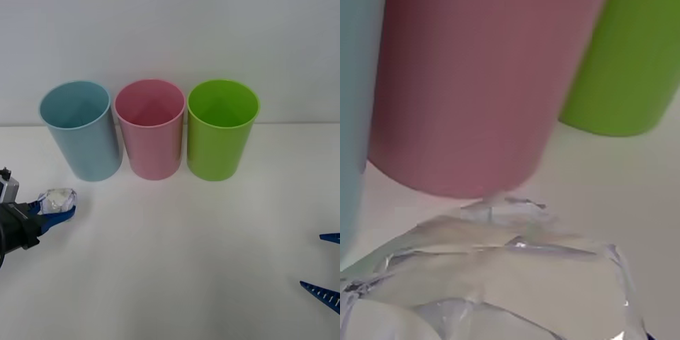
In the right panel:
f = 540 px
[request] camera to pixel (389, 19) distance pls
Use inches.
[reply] 11.7
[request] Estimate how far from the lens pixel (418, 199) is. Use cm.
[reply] 36.1
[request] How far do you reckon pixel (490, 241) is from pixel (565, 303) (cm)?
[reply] 2.1
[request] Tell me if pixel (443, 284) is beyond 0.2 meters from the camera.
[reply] no
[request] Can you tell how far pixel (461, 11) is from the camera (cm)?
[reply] 27.6
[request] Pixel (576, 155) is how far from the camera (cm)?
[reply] 44.1
